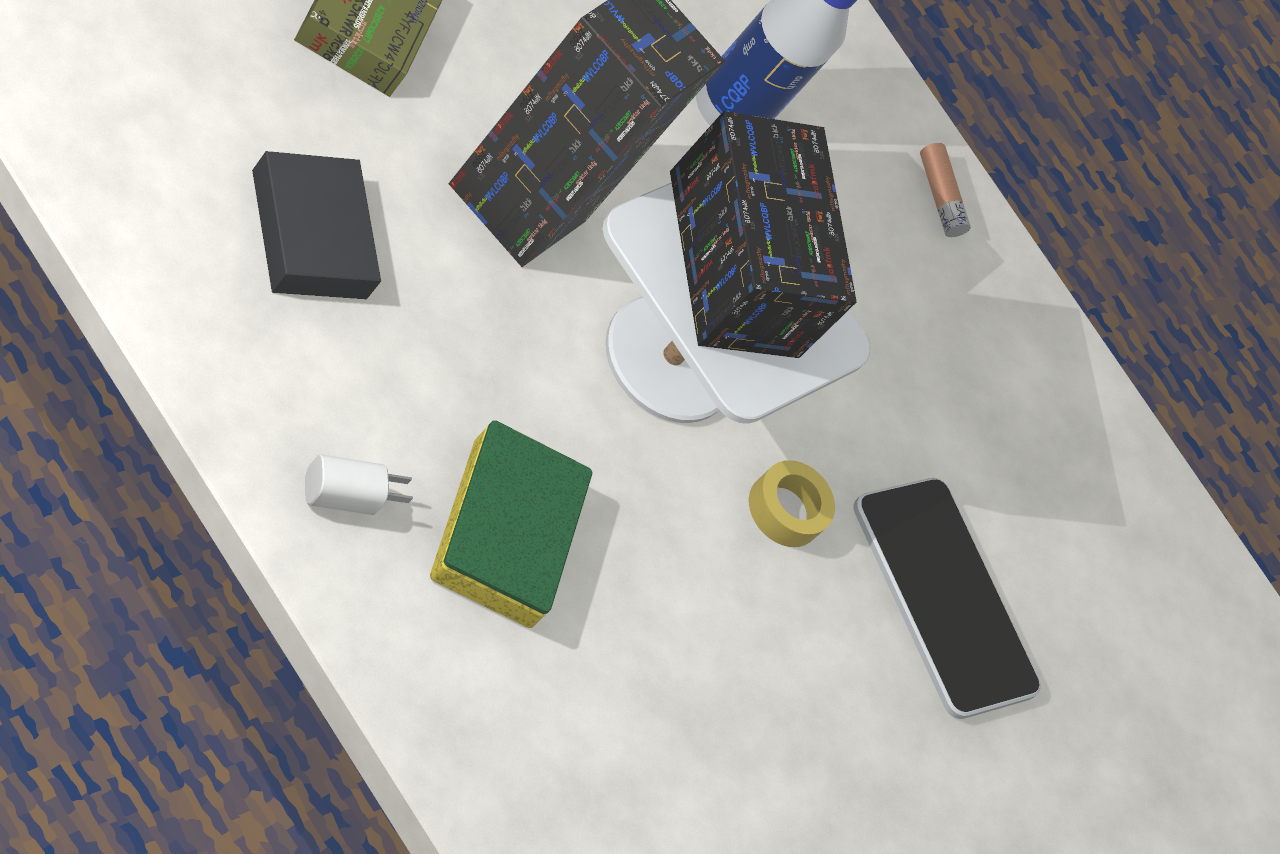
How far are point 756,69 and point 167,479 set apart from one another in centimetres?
78.9

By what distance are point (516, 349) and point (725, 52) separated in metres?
0.282

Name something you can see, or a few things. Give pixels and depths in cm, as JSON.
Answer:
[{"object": "battery", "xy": [945, 190], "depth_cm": 239.6}]

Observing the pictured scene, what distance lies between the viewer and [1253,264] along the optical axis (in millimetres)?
3588

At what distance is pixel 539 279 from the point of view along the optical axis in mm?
2217

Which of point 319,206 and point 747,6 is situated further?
point 747,6

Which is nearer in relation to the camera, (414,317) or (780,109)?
(414,317)

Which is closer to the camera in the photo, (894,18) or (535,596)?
(535,596)

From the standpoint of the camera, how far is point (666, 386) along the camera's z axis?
2214 millimetres

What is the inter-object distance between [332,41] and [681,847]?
1.821ft

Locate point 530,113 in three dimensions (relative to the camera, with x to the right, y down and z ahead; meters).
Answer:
(-0.067, -0.191, 2.138)

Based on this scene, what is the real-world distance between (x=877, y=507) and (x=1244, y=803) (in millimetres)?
312

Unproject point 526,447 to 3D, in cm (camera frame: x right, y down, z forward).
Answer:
(-6.9, 1.2, 211.6)

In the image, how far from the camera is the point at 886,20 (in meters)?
3.508

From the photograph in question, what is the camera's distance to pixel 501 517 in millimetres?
2083

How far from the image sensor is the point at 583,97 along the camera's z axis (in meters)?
2.103

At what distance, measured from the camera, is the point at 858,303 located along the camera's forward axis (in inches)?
91.85

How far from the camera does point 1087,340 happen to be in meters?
2.415
